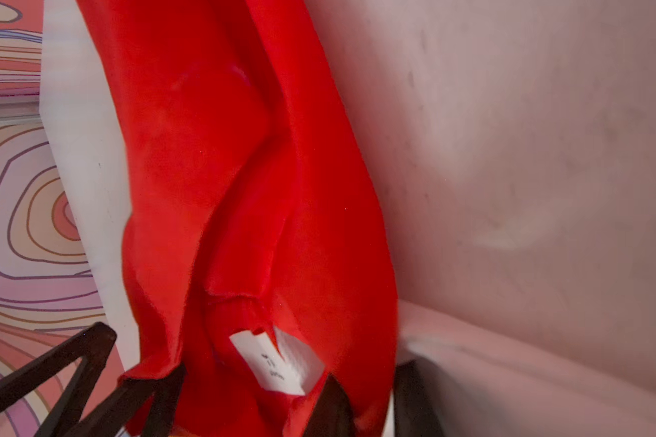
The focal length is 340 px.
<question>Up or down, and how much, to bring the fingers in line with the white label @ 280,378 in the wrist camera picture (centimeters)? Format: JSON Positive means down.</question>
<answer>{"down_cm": 4.2}</answer>
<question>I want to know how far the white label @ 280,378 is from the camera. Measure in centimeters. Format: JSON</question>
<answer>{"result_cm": 13.8}</answer>
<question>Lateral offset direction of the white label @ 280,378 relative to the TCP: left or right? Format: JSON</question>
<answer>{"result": "left"}</answer>
